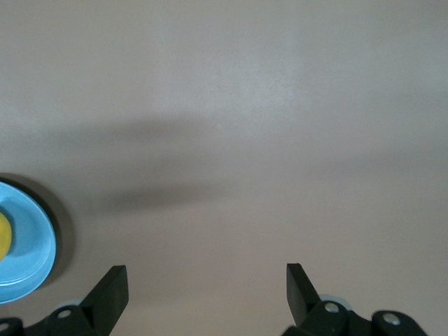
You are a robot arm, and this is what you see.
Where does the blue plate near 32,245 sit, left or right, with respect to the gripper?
Left.
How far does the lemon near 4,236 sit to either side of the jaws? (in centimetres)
Left: 29.5 cm.
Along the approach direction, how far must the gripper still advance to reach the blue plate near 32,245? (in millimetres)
About 240 mm.
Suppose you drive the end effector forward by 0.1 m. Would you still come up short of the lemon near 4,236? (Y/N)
Y.
